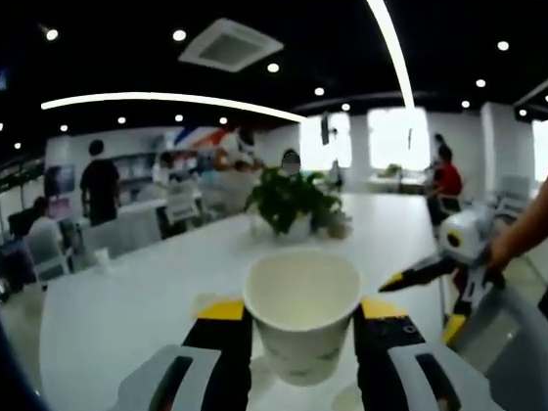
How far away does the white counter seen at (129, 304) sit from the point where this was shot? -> approximately 0.464 m
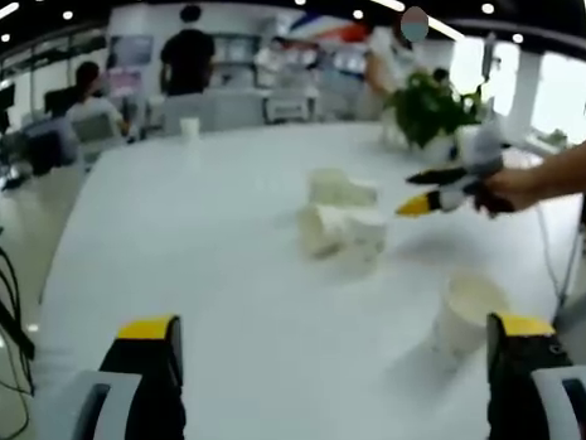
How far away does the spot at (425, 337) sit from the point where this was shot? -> approximately 0.277 m
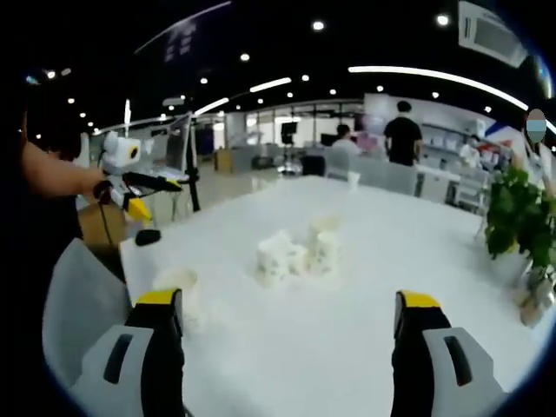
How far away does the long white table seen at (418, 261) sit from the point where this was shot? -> approximately 0.398 m
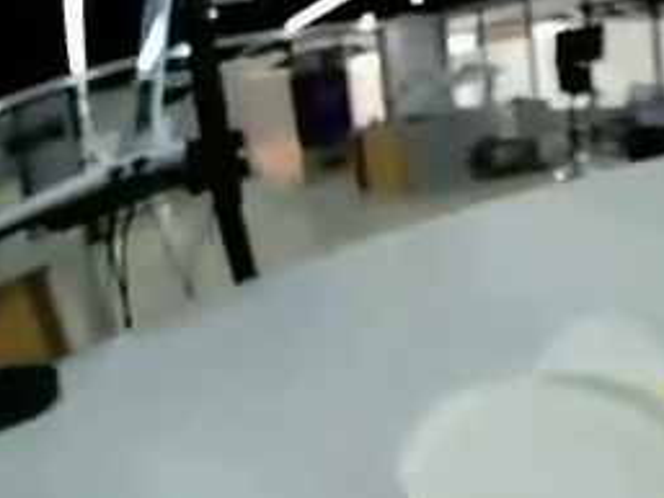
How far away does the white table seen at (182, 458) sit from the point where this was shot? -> approximately 0.250 m
